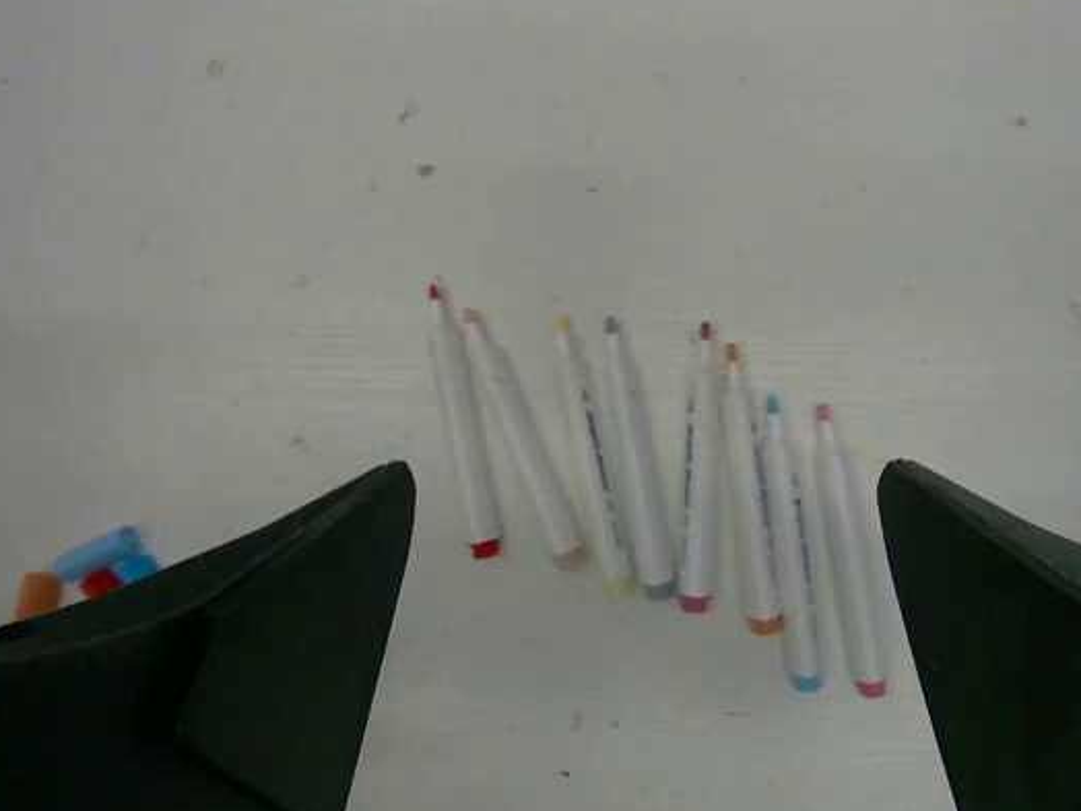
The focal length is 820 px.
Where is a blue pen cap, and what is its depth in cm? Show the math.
Location: (110, 547)
Edges: (53, 575), (140, 536)
Span in the image = √((140 − 53)² + (575 − 536)²) = 95 px
Physical span ≈ 3.7 cm
Distance = focal length × physical span / span in the image = 820 × 3.7 / 95 = 31.9 cm
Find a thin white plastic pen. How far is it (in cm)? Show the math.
Location: (508, 403)
Edges: (471, 310), (576, 568)
Span in the image = √((576 − 471)² + (568 − 310)²) = 279 px
Physical span ≈ 11.2 cm
Distance = focal length × physical span / span in the image = 820 × 11.2 / 279 = 32.9 cm
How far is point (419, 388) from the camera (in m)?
0.33
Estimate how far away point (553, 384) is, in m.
0.33
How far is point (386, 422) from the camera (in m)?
0.33
